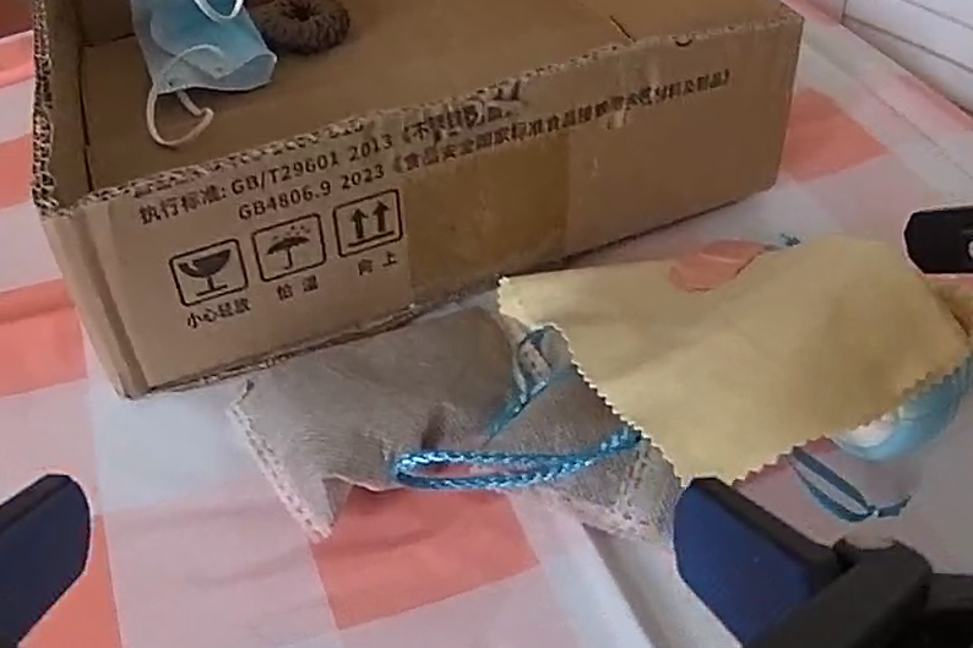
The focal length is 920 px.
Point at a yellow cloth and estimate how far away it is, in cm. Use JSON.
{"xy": [749, 359], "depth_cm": 20.8}
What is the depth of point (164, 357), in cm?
26.7
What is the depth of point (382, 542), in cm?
23.4
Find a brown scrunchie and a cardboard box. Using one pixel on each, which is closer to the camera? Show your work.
Brown scrunchie: pixel (303, 20), depth ≈ 42.9 cm
Cardboard box: pixel (452, 232), depth ≈ 27.7 cm
Depths: 27.7 < 42.9
Answer: cardboard box
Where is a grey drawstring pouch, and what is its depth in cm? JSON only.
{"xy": [393, 415], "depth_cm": 23.7}
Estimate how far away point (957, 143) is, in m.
0.348
